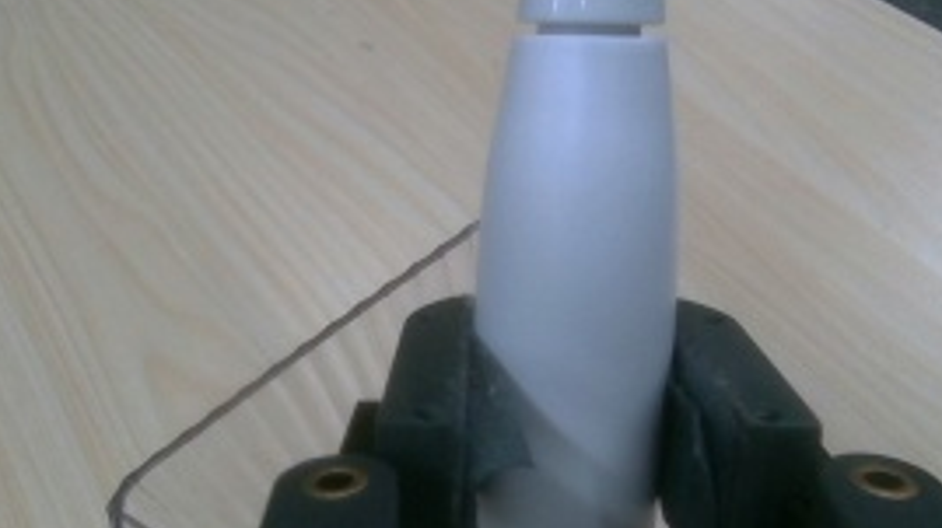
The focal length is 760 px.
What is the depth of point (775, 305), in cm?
26.6
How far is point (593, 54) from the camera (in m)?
0.082
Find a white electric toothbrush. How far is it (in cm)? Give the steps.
Position in the image: (572, 316)
Edge pixels: (477, 306), (673, 308)
Span in pixels = sqrt((673 - 477)^2 + (308 - 306)^2) = 196 px
Actual span: about 2.3 cm
Distance from the camera = focal length * actual span / span in pixels = 760 * 2.3 / 196 = 8.9 cm
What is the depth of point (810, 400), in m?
0.246
